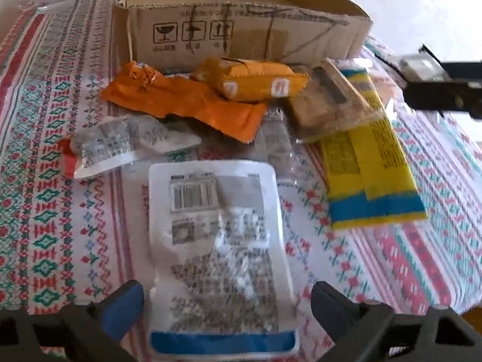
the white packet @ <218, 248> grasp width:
73 mm.
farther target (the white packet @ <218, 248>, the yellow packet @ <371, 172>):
The yellow packet.
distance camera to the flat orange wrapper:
211 mm.
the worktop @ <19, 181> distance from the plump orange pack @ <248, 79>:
176 mm.
